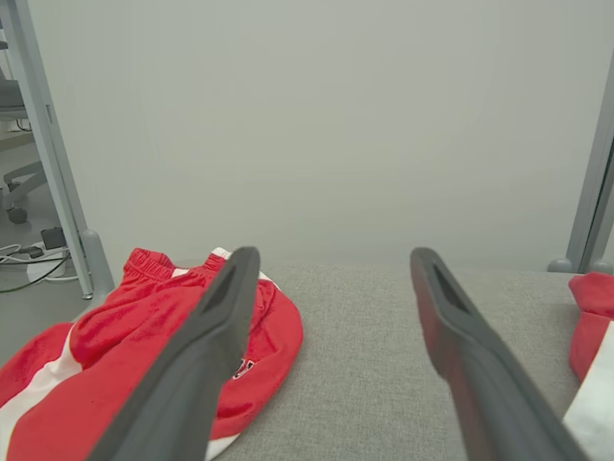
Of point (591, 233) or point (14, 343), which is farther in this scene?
point (14, 343)

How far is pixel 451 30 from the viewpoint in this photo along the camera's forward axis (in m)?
0.569

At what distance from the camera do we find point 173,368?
0.235 ft

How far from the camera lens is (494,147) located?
2.025ft

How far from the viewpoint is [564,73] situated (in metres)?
0.550

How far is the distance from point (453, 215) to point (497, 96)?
209 millimetres

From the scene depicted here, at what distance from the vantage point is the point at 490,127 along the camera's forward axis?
60.7cm

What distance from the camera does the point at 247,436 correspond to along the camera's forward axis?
24.6 centimetres

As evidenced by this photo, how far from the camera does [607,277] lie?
288 mm

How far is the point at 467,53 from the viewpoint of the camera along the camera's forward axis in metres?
0.575

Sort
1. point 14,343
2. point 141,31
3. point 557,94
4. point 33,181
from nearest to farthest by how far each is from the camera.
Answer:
point 557,94 < point 141,31 < point 14,343 < point 33,181

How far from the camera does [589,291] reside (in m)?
0.285

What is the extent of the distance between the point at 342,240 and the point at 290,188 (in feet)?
0.454

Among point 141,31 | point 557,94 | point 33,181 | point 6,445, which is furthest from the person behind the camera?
point 33,181

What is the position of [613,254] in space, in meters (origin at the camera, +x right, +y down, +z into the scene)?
(0.538, 0.043, 0.636)

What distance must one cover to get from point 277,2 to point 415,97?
262mm

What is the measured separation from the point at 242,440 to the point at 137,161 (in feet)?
2.242

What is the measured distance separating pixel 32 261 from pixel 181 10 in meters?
1.038

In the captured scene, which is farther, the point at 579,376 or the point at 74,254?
the point at 74,254

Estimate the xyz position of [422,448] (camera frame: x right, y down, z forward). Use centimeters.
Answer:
(6.8, 12.9, 22.5)

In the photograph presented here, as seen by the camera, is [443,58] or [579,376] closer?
[579,376]

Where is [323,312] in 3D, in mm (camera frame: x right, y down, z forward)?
(16, 76, 363)

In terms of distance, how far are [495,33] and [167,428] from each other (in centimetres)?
66.1
